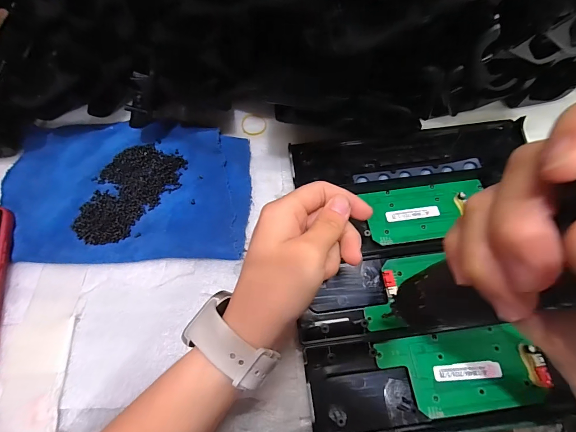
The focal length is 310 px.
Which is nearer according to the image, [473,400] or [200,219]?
[473,400]

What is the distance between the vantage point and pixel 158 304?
10.64 inches

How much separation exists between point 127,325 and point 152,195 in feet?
0.409

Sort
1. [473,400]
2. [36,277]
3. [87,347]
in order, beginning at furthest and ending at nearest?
1. [36,277]
2. [87,347]
3. [473,400]

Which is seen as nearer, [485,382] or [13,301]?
[485,382]

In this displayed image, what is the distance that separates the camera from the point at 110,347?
10.09 inches

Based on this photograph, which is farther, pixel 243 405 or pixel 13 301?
pixel 13 301

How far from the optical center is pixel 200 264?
0.935 feet

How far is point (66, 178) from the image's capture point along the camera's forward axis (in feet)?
1.058

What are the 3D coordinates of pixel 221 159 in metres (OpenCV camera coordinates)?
(-0.069, -0.060, 0.329)

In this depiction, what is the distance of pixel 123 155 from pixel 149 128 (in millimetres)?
41

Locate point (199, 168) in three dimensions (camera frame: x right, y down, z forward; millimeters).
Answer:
(-92, -50, 327)

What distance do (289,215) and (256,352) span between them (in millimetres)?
82

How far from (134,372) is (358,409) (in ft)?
0.570

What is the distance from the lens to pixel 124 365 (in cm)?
25.0

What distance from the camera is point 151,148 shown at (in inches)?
13.29

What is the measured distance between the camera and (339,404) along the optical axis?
0.230 meters

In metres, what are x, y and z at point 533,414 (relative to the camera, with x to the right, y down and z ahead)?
(0.179, 0.145, 0.230)

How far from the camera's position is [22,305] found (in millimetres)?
272

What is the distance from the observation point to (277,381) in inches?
9.49

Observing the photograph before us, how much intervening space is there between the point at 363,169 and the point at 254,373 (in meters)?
0.228

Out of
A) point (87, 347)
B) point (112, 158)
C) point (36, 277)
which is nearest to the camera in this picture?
point (87, 347)

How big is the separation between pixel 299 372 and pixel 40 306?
0.749ft
